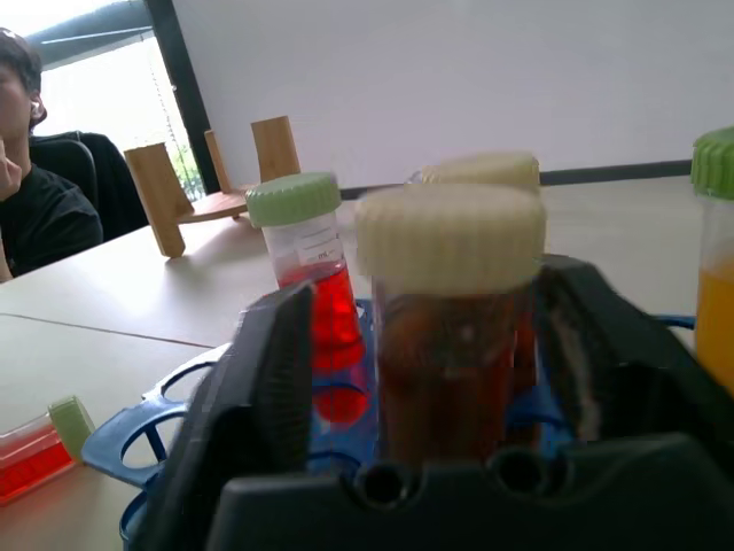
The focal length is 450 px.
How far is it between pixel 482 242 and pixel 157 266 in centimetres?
50.7

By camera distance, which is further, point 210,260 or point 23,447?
point 210,260

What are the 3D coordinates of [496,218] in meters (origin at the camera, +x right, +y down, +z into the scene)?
(0.022, -0.010, 0.075)

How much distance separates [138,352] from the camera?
0.329 meters

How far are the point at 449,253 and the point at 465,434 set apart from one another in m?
0.039

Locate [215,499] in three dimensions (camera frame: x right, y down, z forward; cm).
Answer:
(-2.2, 3.3, 6.6)

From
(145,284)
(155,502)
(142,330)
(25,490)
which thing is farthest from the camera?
(145,284)

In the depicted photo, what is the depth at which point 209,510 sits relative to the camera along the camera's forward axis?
0.214ft

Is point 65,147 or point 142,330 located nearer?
point 142,330

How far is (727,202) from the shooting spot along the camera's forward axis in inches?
3.75

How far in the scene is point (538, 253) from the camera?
0.080m

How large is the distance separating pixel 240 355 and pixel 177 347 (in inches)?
10.96

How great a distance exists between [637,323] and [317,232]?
108mm

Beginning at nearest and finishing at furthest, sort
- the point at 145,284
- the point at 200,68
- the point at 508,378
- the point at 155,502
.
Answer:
the point at 155,502, the point at 508,378, the point at 145,284, the point at 200,68

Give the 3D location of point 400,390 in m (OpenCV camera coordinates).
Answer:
(0.008, 0.023, 0.089)

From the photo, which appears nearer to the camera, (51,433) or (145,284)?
(51,433)

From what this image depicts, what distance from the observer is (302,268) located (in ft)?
0.531

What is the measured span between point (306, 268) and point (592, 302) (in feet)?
0.340

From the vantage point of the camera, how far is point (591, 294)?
0.079m

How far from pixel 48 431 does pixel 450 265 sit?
0.229 meters

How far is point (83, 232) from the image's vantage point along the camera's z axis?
101.0cm

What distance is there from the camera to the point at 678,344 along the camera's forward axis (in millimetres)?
68

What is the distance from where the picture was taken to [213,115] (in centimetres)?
88.4
